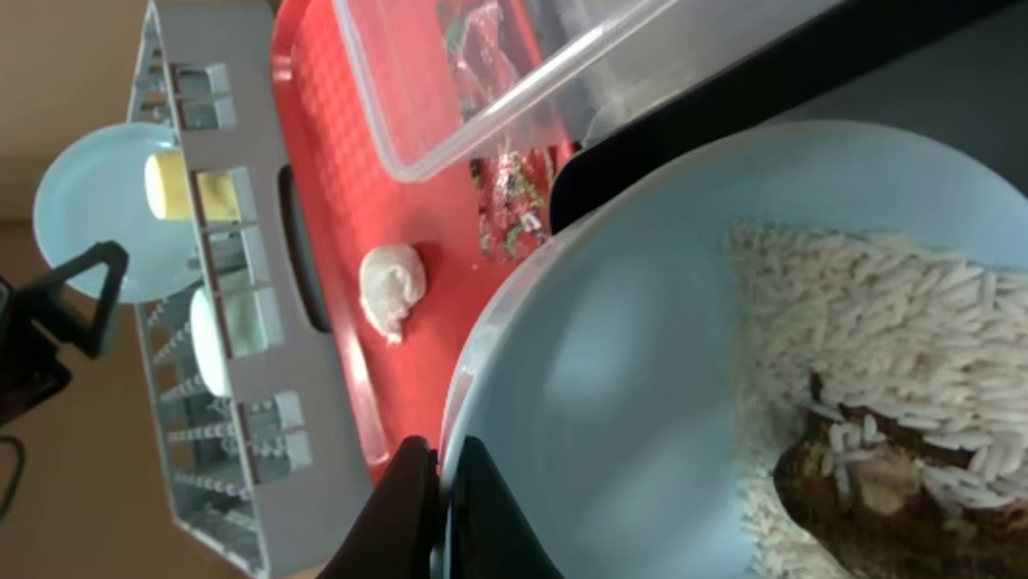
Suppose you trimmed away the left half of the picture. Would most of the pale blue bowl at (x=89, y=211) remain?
no
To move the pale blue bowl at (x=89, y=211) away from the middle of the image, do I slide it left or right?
left
